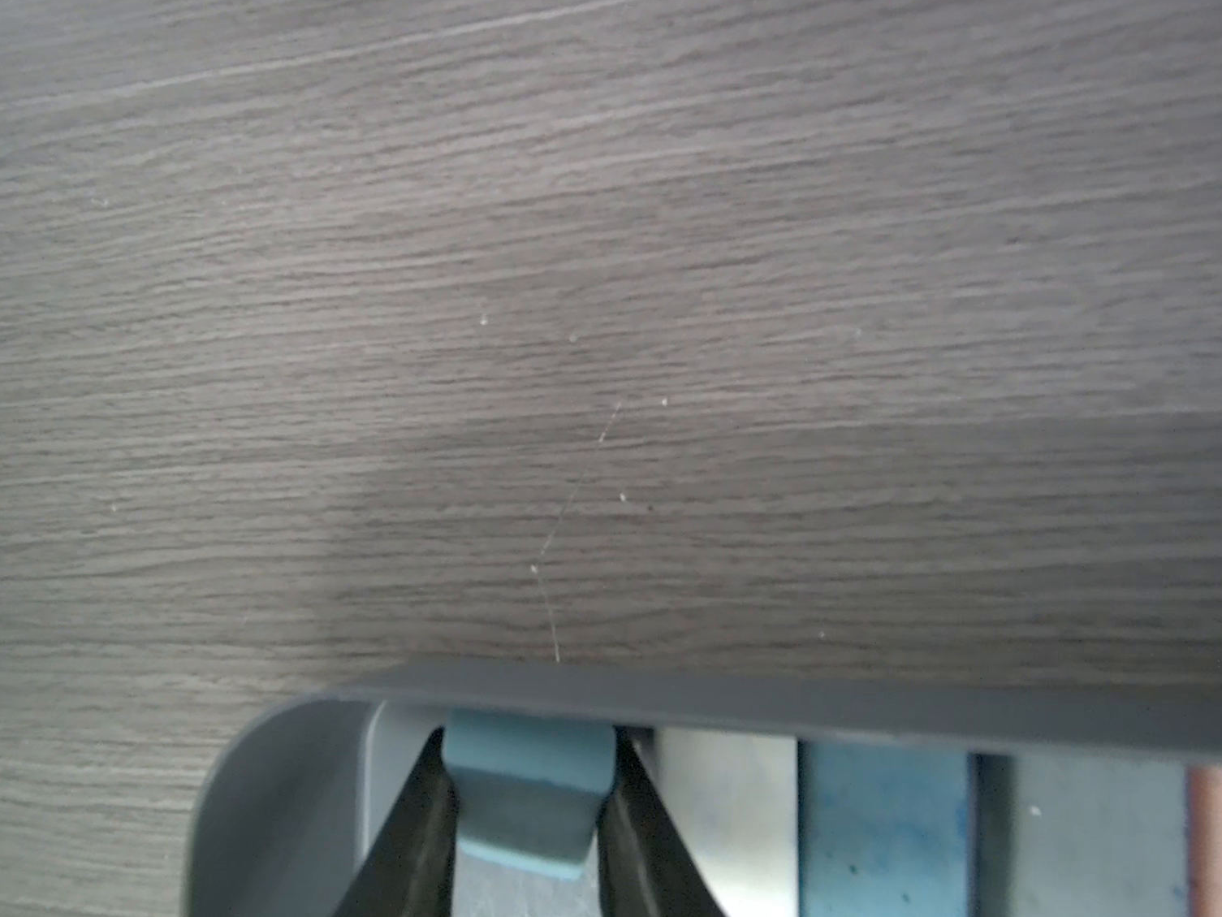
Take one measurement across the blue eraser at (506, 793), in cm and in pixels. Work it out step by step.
Real size ≈ 2.1 cm
Edges: (454, 788), (602, 803)
Apparent size = √((602 − 454)² + (803 − 788)²) = 149 px
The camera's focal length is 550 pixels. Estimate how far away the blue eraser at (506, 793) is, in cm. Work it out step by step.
Depth = focal length × real size / apparent size = 550 × 2.1 / 149 = 7.8 cm
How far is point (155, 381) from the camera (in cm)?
13.9
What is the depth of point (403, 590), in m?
0.124
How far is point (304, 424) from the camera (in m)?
0.131
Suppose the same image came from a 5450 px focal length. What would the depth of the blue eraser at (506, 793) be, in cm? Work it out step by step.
Depth = focal length × real size / apparent size = 5450 × 2.1 / 149 = 76.8 cm
